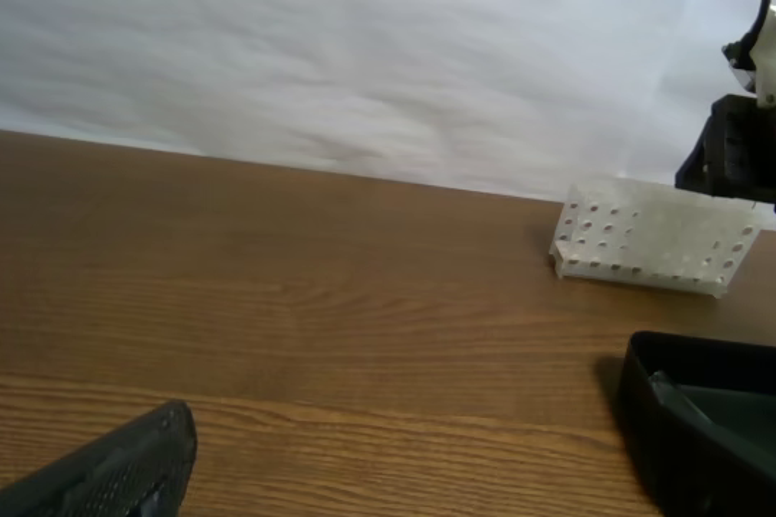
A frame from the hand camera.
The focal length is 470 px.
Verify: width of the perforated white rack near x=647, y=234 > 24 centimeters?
no
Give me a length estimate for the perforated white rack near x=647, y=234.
19.1 centimeters
